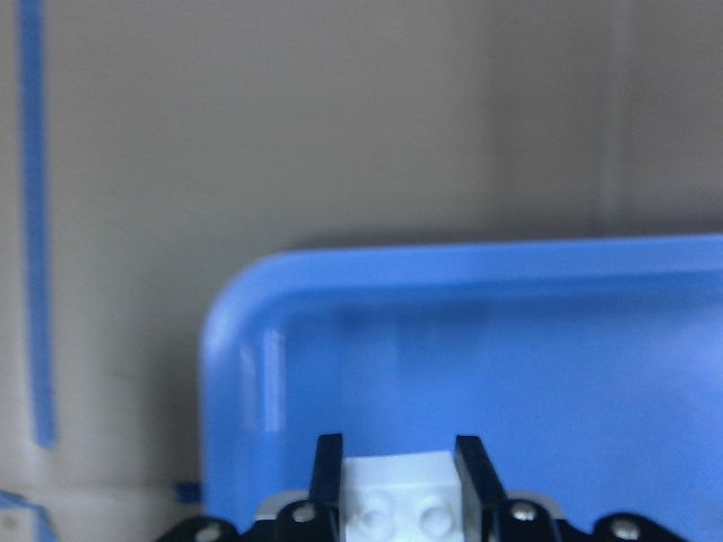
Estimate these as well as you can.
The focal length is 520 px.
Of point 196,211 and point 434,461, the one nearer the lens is point 434,461.
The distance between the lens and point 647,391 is 234 mm.
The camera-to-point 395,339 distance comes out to 225 mm.
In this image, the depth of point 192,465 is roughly 228 mm.
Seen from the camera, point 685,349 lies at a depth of 233 mm.
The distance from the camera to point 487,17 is 215 mm.
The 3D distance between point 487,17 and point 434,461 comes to 175 mm.
